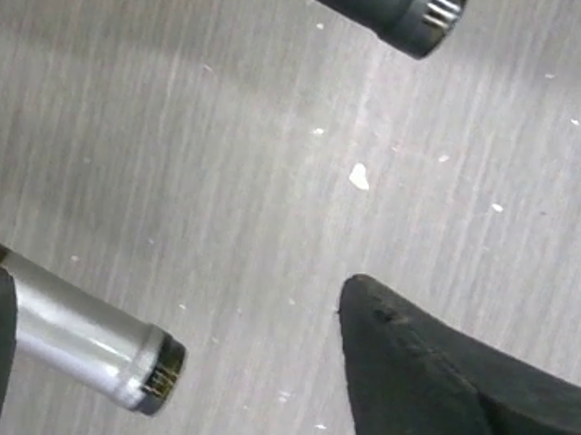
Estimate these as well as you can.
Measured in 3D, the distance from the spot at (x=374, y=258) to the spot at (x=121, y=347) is 13.8 cm.
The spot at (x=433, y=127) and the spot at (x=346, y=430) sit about 14.4 cm from each other.
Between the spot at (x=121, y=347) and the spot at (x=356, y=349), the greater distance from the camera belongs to the spot at (x=121, y=347).
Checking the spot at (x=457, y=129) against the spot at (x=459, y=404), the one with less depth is the spot at (x=459, y=404).
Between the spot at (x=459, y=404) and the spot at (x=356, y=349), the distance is 5.1 cm.
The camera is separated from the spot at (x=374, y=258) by 32.5 cm.
